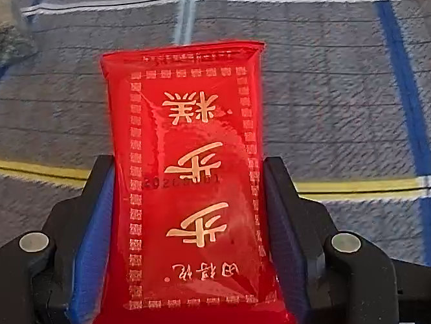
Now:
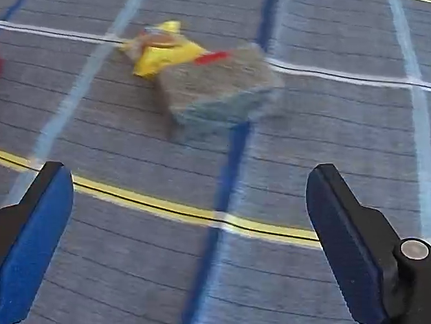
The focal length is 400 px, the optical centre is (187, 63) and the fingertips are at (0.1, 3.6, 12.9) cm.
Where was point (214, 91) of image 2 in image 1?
out of view
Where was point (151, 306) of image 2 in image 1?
out of view
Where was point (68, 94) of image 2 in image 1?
out of view
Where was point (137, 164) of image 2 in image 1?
out of view
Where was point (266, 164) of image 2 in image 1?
[7, 103]
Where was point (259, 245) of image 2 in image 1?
out of view
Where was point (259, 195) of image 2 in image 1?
out of view
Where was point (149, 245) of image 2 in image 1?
out of view
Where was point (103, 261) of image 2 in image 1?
out of view
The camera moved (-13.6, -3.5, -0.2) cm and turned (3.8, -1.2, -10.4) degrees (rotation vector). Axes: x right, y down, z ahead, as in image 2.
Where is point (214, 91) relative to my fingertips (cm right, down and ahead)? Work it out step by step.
In image 1: out of view, so can't triangulate
Depth by eye ≈ 20.4 cm
Right of the camera = (x - centre x) * depth / focal length = (214 - 187) * 20.4 / 400 = 1.4 cm
Down from the camera = (y - centre y) * depth / focal length = (91 - 63) * 20.4 / 400 = 1.4 cm
Offset = (right, down, depth) - fingertips = (1.4, 1.4, 20.4) - (0.1, 3.6, 12.9) = (1.3, -2.2, 7.5) cm
Between the fingers? no
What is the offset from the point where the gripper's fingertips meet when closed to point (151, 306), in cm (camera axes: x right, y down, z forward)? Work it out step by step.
In image 1: out of view, so can't triangulate
Depth by eye ≈ 14.9 cm
Right of the camera ≈ -1.5 cm
Down from the camera ≈ 10.5 cm
Offset = (right, down, depth) - fingertips = (-1.5, 10.5, 14.9) - (0.1, 3.6, 12.9) = (-1.6, 6.9, 2.0) cm
Between the fingers? no
